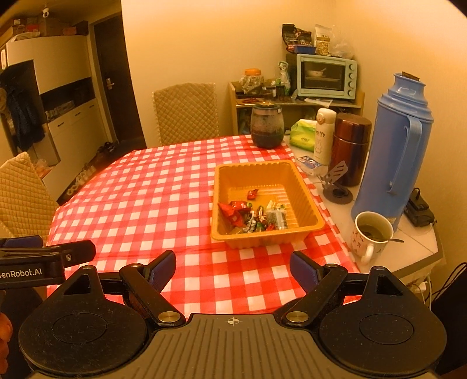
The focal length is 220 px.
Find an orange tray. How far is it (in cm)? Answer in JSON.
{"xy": [279, 182], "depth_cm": 60.7}
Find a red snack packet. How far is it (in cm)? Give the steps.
Location: (231, 213)
Edge pixels: (222, 203), (242, 226)
Size in the image = √((242 - 222)² + (226 - 203)²) = 30 px
Physical size ≈ 6.5 cm
Distance from the camera = focal length × physical size / size in the image = 220 × 6.5 / 30 = 47.7 cm
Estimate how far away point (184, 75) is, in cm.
139.5
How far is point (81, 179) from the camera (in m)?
2.154
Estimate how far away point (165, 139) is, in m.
1.433
